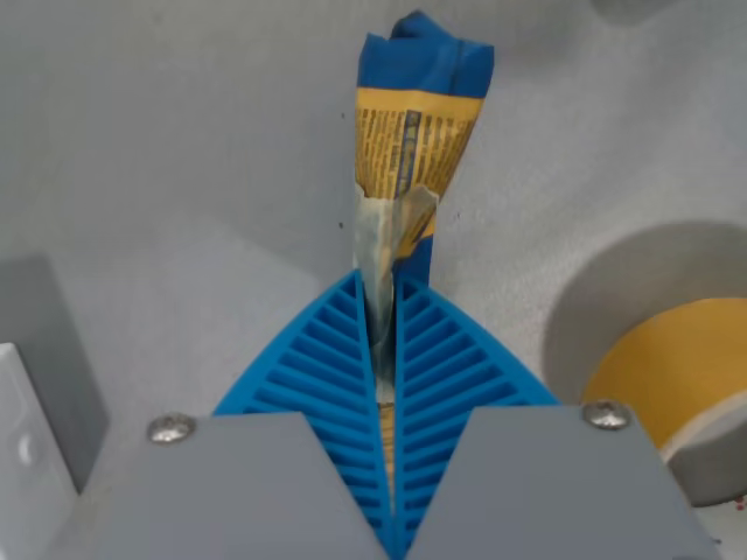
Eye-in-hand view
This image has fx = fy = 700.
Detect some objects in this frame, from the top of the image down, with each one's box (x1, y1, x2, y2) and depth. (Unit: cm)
1. yellow tape roll: [582, 299, 747, 461], 20.0 cm
2. white plastic box: [0, 344, 77, 560], 21.9 cm

